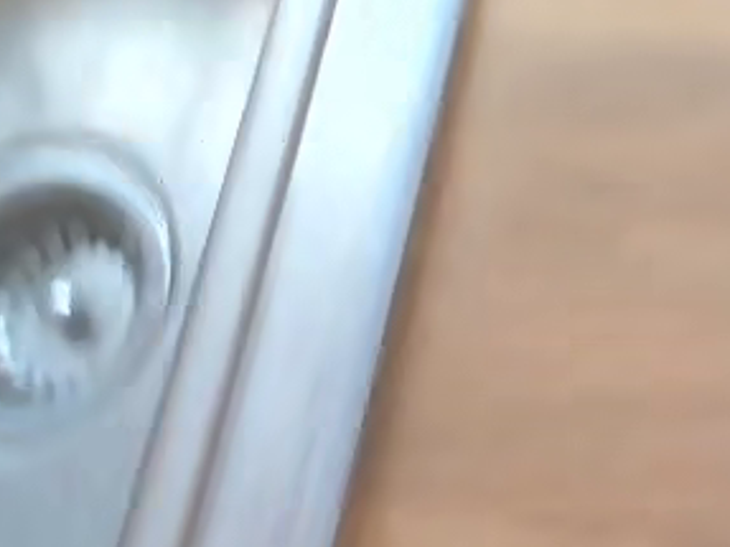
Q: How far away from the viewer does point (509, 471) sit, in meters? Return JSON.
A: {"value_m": 0.285}
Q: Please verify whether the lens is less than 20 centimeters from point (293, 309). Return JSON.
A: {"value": false}
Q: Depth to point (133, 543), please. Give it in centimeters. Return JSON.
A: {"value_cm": 30.7}
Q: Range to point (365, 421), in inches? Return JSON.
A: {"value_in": 11.7}
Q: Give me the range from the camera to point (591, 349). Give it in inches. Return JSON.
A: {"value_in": 11.2}
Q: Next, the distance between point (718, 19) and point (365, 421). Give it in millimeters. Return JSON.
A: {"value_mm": 105}
